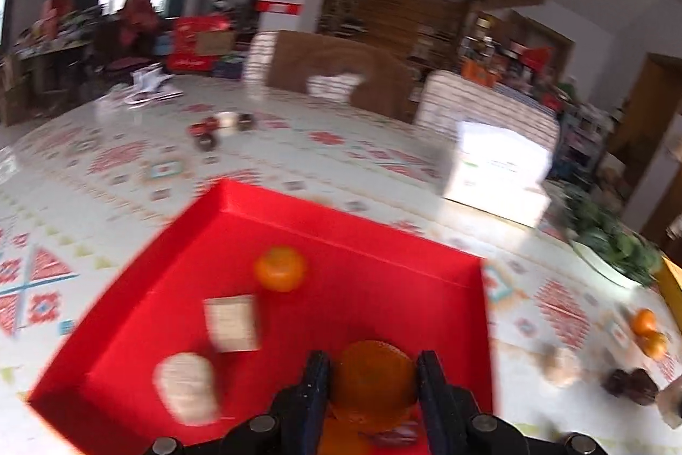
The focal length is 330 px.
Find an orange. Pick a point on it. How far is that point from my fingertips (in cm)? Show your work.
Where the fingertips would meet: pixel (373, 359), depth: about 13.1 cm
Orange: pixel (280, 271), depth: about 20.8 cm
Forward = object depth - fingertip depth = 20.8 - 13.1 = 7.7 cm
Right of the fingertips: about -6.0 cm
Down from the fingertips: about -3.6 cm
Distance = sqrt(forward^2 + right^2 + down^2) = sqrt(7.7^2 + (-6.0)^2 + (-3.6)^2) = 10.4 cm
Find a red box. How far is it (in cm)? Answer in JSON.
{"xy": [376, 281], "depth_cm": 25.9}
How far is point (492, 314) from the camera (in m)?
0.272
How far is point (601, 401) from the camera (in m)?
0.226
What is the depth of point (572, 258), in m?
0.402
